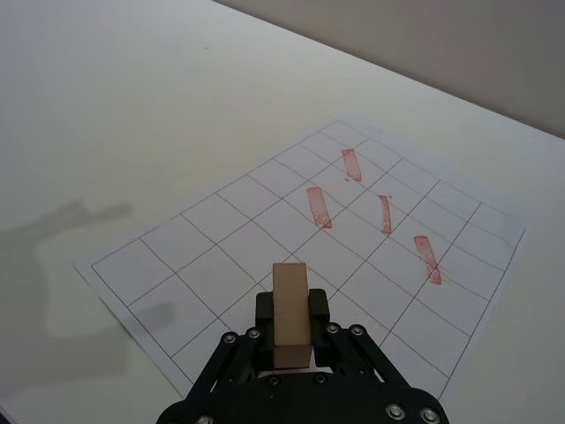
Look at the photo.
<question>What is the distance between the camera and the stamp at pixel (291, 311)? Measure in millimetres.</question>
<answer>162</answer>
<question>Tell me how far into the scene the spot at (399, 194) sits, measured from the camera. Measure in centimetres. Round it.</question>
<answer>29</answer>
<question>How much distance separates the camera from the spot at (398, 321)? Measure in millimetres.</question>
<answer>216</answer>
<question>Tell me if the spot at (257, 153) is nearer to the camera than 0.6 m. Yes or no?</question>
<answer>yes</answer>
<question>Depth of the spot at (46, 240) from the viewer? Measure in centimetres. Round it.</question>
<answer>23</answer>
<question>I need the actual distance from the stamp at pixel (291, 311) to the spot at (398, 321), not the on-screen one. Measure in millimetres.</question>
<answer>90</answer>
